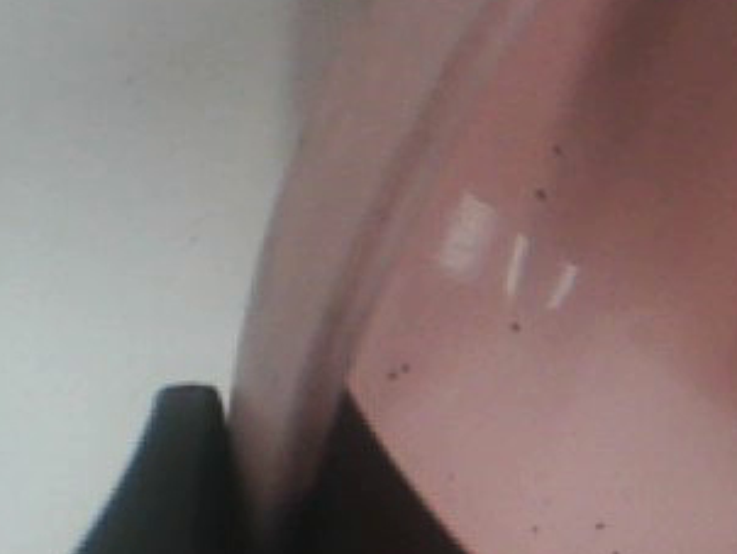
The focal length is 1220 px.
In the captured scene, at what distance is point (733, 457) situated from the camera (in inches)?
6.34

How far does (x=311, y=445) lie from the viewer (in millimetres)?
96

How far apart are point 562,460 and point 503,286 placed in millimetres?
27

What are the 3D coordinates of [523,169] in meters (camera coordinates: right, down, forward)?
(0.016, -0.011, 0.127)

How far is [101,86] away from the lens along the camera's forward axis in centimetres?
16.2

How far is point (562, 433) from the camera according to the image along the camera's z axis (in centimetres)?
14.8

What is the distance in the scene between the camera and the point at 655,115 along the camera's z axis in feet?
0.436

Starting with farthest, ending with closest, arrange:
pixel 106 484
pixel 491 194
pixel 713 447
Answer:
pixel 106 484, pixel 713 447, pixel 491 194

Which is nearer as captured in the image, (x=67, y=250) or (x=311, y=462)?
(x=311, y=462)

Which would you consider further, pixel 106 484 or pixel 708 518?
pixel 106 484

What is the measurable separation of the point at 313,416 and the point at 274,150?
3.33 inches

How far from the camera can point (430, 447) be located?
13.7cm

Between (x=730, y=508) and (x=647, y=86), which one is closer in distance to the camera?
(x=647, y=86)

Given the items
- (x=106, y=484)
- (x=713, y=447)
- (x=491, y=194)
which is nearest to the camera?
(x=491, y=194)

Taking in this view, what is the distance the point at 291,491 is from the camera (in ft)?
0.313

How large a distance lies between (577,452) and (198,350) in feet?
0.216

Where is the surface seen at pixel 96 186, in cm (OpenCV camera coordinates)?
(-3.9, -1.3, 17.1)

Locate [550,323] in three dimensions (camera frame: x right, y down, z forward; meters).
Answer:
(0.020, 0.005, 0.140)

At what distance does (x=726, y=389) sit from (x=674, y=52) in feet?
0.154

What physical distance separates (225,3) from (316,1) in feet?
0.040

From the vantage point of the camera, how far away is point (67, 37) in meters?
0.157

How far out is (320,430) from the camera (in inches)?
3.77

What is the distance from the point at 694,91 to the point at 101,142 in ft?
0.259
